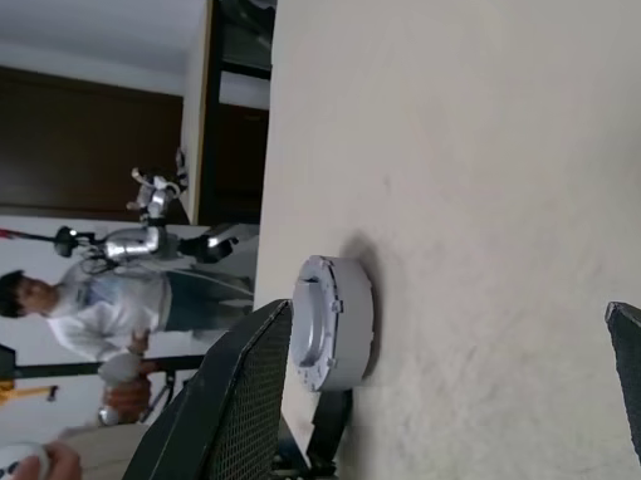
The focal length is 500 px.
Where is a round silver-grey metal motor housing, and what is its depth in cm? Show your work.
Pixel: (333, 308)
Edges: (331, 258), (331, 390)
Size in pixels = 390 - 258 = 132 px
Real size ~ 8.4 cm
Distance from the camera = focal length * real size / size in pixels = 500 * 8.4 / 132 = 31.8 cm
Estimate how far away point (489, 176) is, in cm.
21.0
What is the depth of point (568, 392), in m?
0.164
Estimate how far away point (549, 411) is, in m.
0.172
